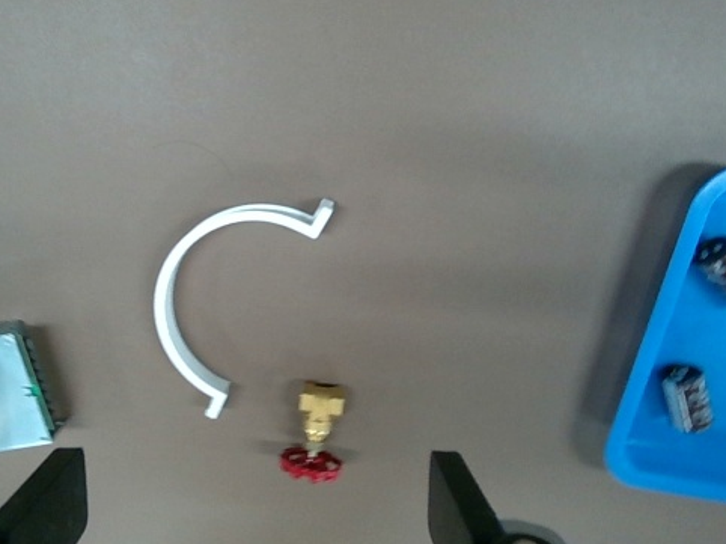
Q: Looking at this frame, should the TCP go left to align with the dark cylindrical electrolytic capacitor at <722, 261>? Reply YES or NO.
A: NO
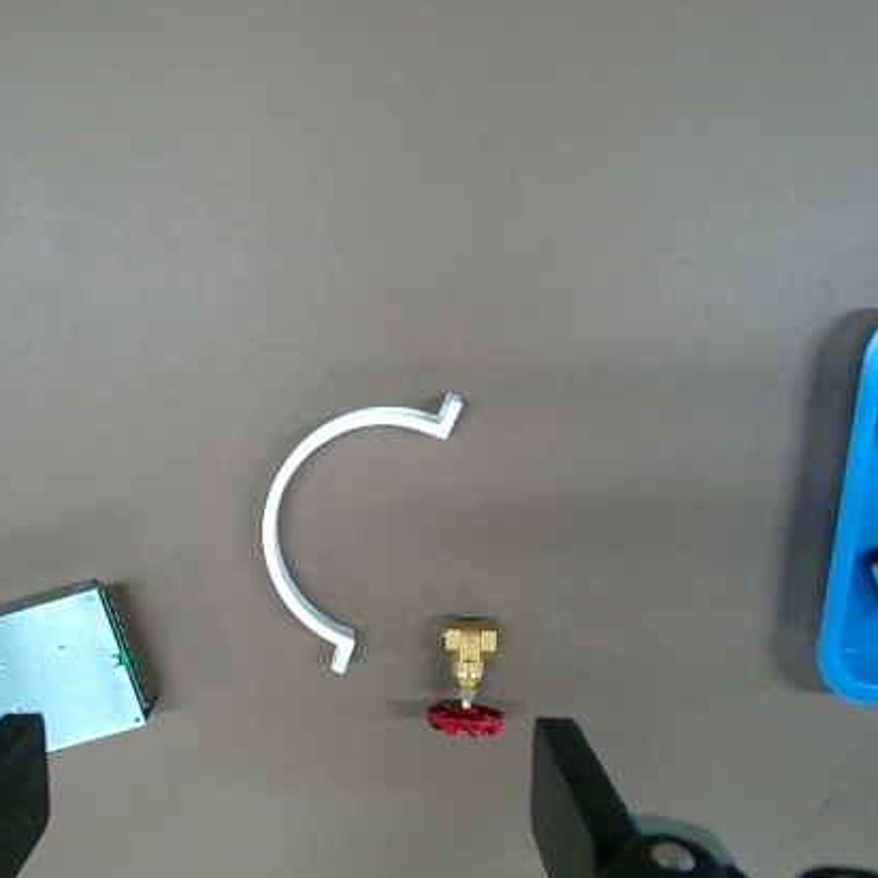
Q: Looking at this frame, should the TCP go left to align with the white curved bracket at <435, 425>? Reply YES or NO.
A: NO
